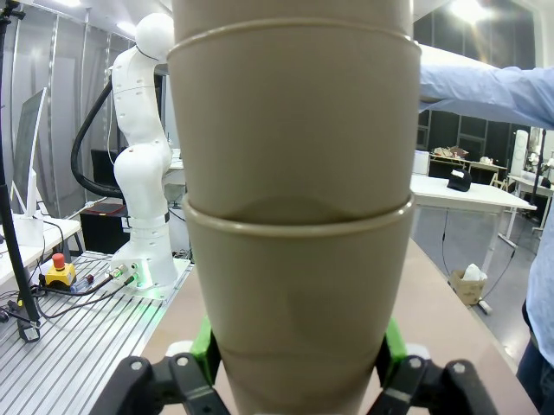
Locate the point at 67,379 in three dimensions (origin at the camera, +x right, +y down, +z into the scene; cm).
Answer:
(-42.5, 32.3, 45.9)

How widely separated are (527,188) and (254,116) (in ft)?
20.590

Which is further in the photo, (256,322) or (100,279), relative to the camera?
(100,279)

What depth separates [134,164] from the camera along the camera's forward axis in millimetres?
659

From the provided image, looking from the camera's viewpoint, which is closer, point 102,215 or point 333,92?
point 333,92

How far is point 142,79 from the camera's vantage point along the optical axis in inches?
25.36

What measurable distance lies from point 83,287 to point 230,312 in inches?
34.54

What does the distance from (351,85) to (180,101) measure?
0.146ft

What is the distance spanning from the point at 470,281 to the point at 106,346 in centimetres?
244.1

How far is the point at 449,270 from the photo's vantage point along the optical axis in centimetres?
276.1

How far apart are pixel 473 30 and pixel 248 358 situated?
24.087 feet

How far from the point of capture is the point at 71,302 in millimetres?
693

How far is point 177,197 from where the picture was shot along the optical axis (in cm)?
258.0

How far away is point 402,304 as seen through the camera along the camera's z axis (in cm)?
57.6

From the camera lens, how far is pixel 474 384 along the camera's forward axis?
7.5 centimetres

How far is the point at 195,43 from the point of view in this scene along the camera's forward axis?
0.064m

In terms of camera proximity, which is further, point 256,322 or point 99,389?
point 99,389

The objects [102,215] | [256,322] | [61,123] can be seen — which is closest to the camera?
[256,322]

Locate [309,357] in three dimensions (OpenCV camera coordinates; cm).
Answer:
(1.1, 4.6, 9.4)

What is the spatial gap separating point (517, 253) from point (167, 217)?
14.167 feet

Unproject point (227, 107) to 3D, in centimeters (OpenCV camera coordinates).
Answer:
(-1.1, -2.6, 6.7)

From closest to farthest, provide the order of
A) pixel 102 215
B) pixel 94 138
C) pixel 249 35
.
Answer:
pixel 249 35 → pixel 102 215 → pixel 94 138

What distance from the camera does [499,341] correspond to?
5.595ft
